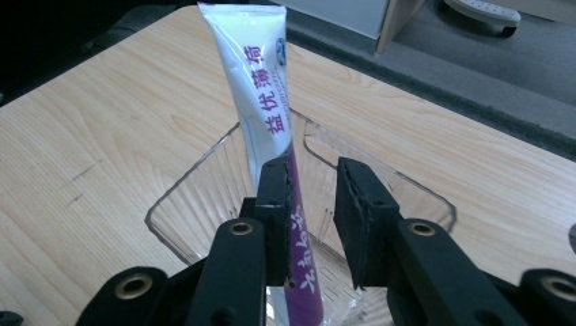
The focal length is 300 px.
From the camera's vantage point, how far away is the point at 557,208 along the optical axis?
253mm

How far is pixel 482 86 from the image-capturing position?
4.044 feet

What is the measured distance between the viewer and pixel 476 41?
1.415 metres

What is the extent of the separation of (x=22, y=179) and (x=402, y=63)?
1380 millimetres

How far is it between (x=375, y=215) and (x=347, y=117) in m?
0.252

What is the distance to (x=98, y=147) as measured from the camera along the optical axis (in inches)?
11.30

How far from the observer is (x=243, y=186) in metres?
0.185

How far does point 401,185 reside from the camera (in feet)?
0.454

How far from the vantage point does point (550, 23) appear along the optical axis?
1.503 meters

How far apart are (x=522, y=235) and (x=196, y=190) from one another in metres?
0.258

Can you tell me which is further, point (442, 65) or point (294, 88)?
point (442, 65)

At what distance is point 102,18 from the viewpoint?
1.331 metres

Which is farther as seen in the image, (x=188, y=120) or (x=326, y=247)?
(x=188, y=120)

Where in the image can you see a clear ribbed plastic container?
[197, 197]

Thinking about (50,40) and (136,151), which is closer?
(136,151)

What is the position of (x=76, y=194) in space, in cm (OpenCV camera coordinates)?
(-18.4, 2.7, 25.7)

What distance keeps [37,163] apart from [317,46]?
4.303ft

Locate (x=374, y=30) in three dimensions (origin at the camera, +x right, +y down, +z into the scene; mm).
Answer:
(385, -586, 1290)
